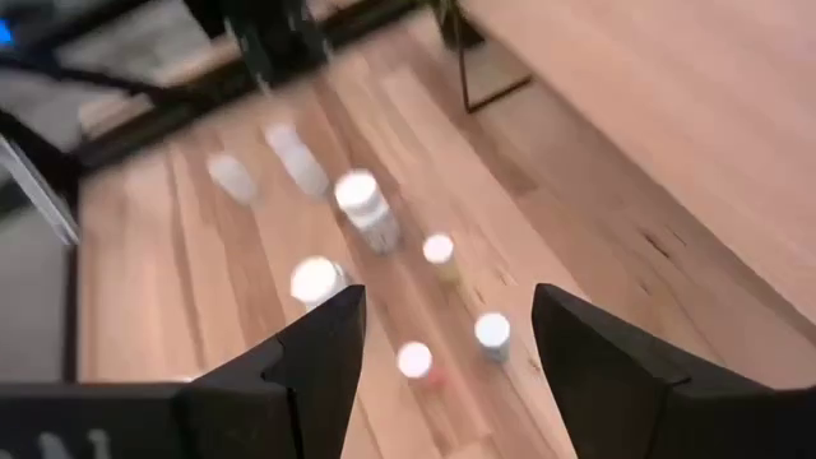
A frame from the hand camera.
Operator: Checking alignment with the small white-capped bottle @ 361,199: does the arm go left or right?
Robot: left
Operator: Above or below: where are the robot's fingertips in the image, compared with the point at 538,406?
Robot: above
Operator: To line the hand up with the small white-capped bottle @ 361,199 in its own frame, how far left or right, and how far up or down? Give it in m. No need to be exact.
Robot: left 0.06 and down 0.05
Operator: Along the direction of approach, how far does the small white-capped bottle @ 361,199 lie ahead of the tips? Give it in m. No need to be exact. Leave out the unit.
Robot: 0.26
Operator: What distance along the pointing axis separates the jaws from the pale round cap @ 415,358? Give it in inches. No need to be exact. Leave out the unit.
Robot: 7
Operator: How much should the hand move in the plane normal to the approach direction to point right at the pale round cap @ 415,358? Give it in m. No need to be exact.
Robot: left 0.01 and down 0.15
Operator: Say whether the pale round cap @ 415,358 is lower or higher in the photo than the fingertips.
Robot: lower
